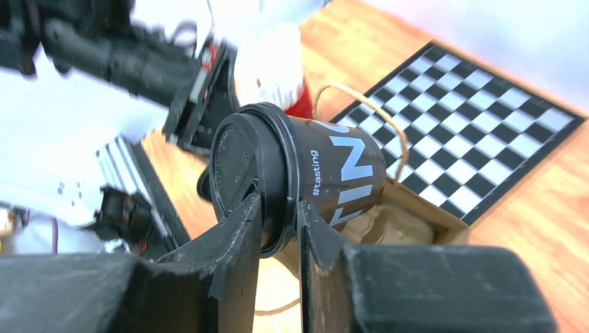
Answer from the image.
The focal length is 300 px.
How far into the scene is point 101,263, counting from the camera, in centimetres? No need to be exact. 3 centimetres
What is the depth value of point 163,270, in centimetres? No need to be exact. 4 centimetres
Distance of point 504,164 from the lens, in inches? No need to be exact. 19 inches
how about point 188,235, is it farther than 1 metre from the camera No
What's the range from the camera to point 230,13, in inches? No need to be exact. 30 inches
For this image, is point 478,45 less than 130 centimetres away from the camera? Yes
